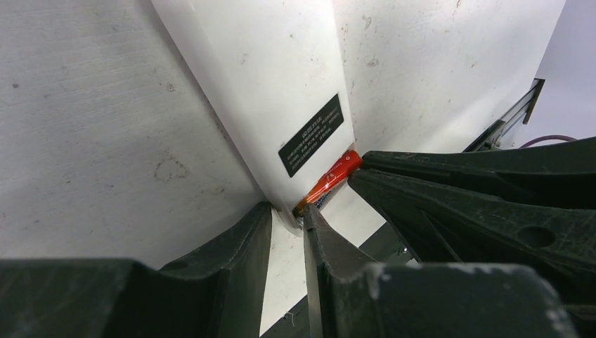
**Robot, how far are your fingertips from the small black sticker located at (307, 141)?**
3.9 cm.

